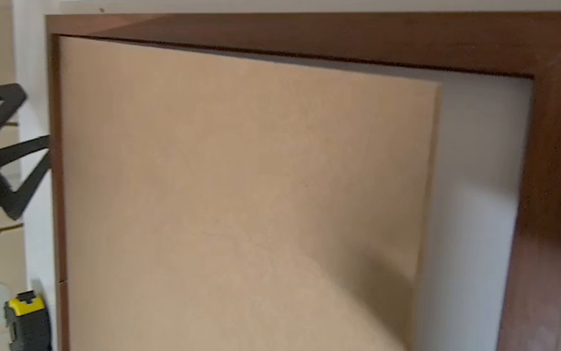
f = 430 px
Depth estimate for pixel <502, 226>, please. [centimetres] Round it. Approx. 13 centimetres.
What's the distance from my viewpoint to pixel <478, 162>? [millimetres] Approx. 133 millimetres.
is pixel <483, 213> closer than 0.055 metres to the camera No.
